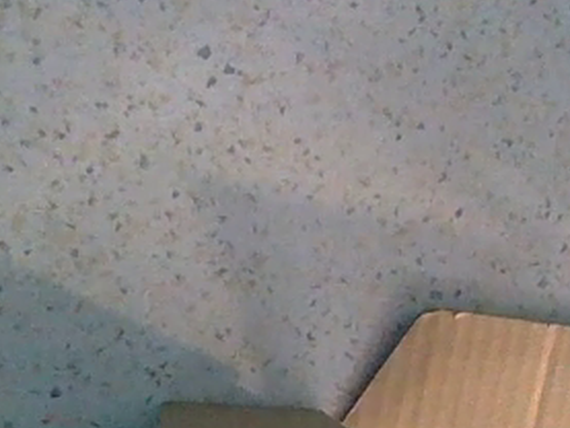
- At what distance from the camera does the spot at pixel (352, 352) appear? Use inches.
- about 9.9 inches
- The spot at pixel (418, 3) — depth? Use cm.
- about 26.8 centimetres
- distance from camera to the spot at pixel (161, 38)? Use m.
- about 0.248 metres
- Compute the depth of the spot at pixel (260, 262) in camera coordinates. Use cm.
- about 24.8 centimetres
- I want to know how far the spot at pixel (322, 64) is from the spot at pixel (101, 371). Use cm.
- about 11.6 centimetres
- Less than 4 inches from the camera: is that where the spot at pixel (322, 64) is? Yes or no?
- no
